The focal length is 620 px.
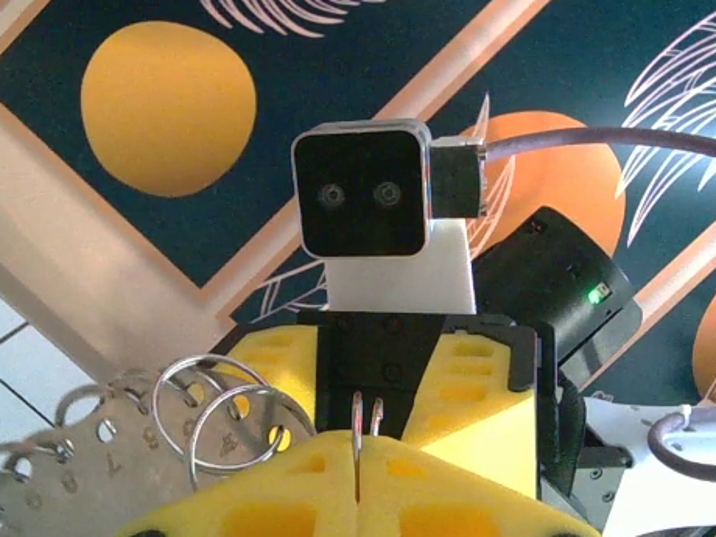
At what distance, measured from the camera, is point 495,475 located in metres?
0.129

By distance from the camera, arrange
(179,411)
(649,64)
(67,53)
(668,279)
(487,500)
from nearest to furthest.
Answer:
(487,500) < (179,411) < (67,53) < (649,64) < (668,279)

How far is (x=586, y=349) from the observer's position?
271 millimetres

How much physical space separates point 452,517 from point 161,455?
65 millimetres

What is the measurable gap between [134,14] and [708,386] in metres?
0.766

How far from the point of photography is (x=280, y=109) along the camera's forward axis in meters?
0.632

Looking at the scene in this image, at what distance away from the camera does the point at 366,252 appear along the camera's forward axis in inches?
7.88

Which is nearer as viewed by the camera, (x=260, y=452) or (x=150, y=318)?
(x=260, y=452)

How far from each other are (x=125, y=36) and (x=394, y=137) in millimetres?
521

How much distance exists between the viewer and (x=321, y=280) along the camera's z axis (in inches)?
26.61

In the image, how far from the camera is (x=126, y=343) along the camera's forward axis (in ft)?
2.206

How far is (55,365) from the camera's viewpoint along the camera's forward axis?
557 millimetres

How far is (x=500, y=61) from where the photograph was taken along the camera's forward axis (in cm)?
63.6

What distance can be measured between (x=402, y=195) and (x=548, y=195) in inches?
20.53

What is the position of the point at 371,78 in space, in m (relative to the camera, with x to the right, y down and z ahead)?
(0.014, -0.197, 0.631)

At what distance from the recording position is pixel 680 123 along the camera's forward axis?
2.182 ft

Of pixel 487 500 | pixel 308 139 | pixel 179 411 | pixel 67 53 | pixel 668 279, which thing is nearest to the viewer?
pixel 487 500

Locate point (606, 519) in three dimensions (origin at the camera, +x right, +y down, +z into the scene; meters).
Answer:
(0.118, 0.120, 0.300)

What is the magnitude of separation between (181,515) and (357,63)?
23.92 inches

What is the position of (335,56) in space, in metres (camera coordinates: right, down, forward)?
(-0.023, -0.218, 0.623)

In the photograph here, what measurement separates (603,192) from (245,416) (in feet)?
2.072
